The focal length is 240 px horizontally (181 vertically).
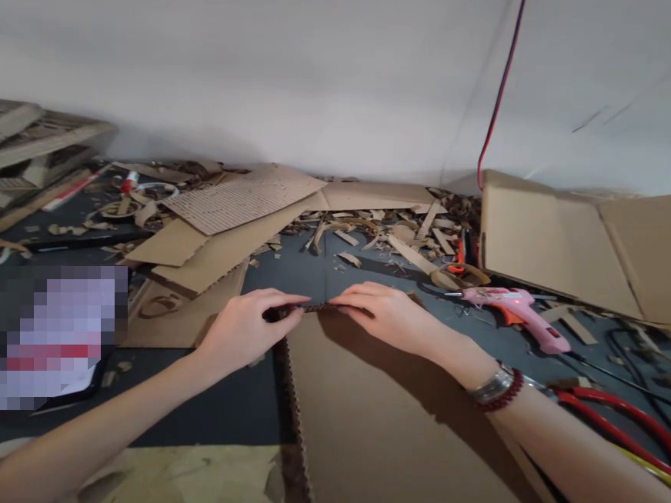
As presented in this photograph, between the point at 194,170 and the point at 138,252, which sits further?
the point at 194,170

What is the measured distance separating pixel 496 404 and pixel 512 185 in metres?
0.522

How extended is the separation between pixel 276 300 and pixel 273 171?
37.1 cm

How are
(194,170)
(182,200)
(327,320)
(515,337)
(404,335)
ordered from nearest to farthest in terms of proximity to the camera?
(404,335), (327,320), (515,337), (182,200), (194,170)

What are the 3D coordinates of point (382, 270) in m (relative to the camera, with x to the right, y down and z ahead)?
(0.071, 0.037, 0.379)

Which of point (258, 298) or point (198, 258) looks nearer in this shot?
point (258, 298)

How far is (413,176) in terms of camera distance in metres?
0.565

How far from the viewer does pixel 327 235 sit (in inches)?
16.54

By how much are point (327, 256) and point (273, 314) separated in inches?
5.61

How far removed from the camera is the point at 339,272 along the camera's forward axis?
0.363 metres

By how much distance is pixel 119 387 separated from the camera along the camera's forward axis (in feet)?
0.719

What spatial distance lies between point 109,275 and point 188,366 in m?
0.169

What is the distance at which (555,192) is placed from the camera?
0.551m

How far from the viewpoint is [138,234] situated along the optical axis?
339mm

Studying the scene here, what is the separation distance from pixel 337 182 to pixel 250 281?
0.342 meters

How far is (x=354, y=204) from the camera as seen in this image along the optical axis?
0.474 m

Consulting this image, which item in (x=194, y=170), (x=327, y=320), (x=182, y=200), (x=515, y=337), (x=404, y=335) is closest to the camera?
(x=404, y=335)

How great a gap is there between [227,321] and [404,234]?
33.3 cm

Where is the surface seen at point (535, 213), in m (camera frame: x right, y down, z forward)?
(0.377, -0.097, 0.478)

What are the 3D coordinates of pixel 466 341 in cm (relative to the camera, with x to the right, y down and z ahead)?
(12.2, 11.1, 24.2)

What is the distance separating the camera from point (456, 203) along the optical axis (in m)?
0.552

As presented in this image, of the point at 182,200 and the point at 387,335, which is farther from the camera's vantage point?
the point at 182,200

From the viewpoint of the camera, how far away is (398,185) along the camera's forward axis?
57.1 cm
